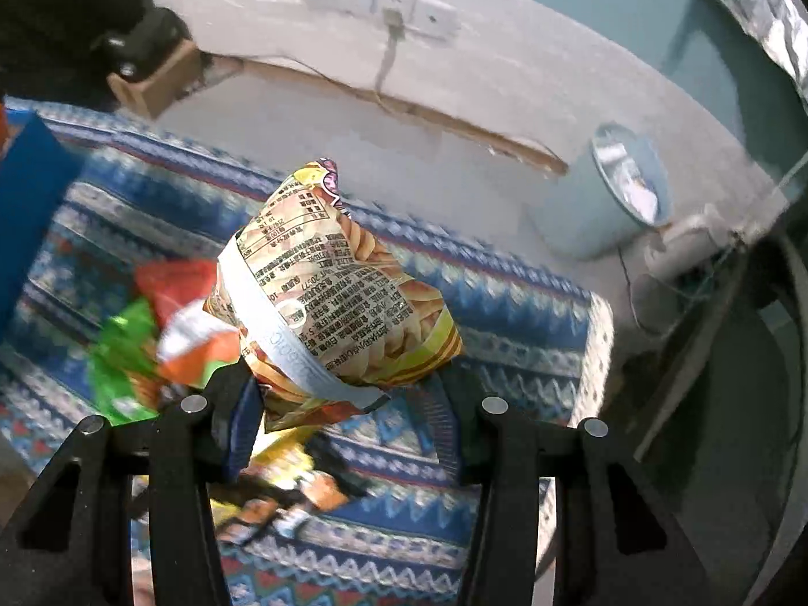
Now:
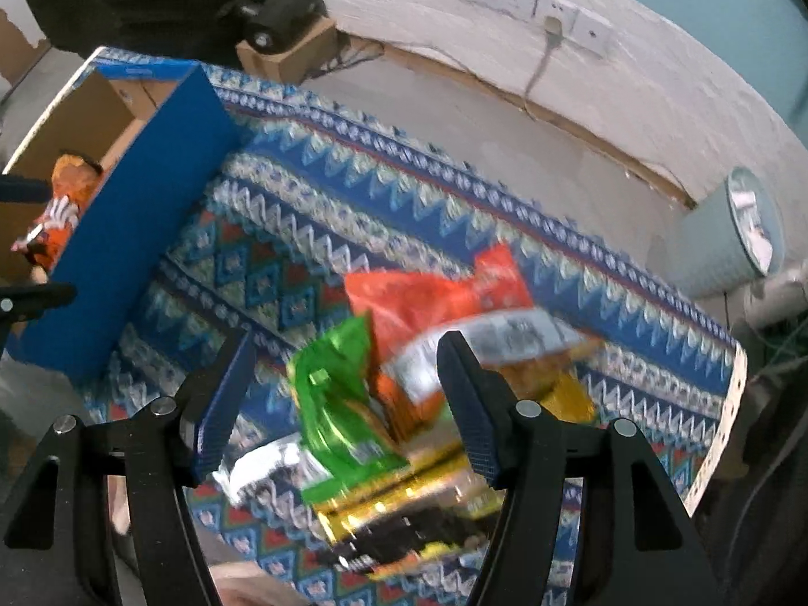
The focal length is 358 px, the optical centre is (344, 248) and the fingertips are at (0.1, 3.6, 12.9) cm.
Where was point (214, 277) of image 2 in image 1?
[54, 286]
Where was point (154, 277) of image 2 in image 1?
[17, 294]
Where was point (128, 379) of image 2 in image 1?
[4, 378]
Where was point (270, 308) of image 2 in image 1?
[95, 306]
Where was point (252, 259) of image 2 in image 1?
[80, 267]
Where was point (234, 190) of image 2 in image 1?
[67, 212]
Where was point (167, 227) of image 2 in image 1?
[23, 248]
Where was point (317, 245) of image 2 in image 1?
[126, 249]
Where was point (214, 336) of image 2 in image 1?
[56, 334]
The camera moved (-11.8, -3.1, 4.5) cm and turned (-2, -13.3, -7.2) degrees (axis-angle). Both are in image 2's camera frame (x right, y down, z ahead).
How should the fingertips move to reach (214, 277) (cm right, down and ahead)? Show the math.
Same point in image 1: (54, 286)
Lens distortion: too large to triangulate
Estimated depth: about 29.9 cm
Right of the camera: about -11.4 cm
Down from the camera: about 2.6 cm
From the fingertips = (right, down, depth) - fingertips = (-11.4, 2.6, 29.9) - (0.1, 3.6, 12.9) = (-11.5, -1.0, 17.0) cm
If I closed now, would that point be between the fingertips? no
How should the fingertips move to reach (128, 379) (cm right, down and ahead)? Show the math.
Same point in image 1: (4, 378)
Lens distortion: too large to triangulate
Estimated depth: about 26.7 cm
Right of the camera: about -19.7 cm
Down from the camera: about 11.9 cm
From the fingertips = (right, down, depth) - fingertips = (-19.7, 11.9, 26.7) - (0.1, 3.6, 12.9) = (-19.8, 8.3, 13.8) cm
If I closed now, would that point be between the fingertips? no
